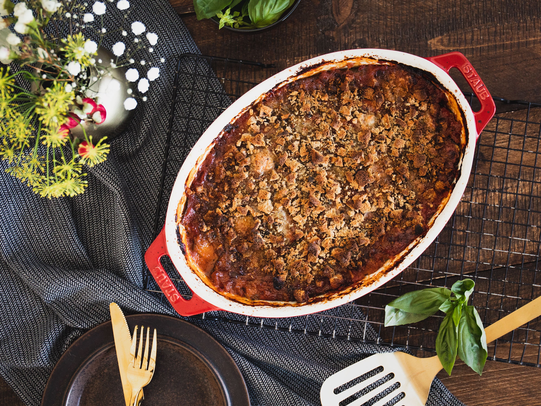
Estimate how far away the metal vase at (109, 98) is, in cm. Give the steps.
Endpoints: (109, 51), (79, 139)
Real size ≈ 9.0 cm
Size in pixels = sqrt((109 - 79)^2 + (139 - 51)^2) = 93 px
Focal length ≈ 710 px
Distance from the camera = focal length * real size / size in pixels = 710 * 9.0 / 93 = 68.7 cm
